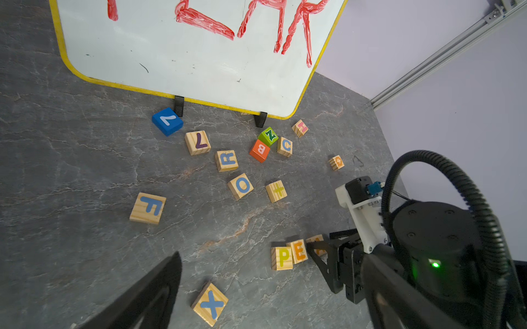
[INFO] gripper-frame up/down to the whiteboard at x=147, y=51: Up: 10.0 cm.
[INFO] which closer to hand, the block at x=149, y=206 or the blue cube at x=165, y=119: The block.
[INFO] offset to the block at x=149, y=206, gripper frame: Left: 14.1 cm; down: 5.7 cm; forward: 11.5 cm.
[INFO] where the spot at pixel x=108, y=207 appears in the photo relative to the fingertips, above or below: Above.
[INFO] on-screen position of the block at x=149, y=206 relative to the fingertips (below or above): Above.
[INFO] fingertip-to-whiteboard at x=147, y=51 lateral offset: Left: 15.6 cm.
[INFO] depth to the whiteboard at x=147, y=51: 24.4 cm.
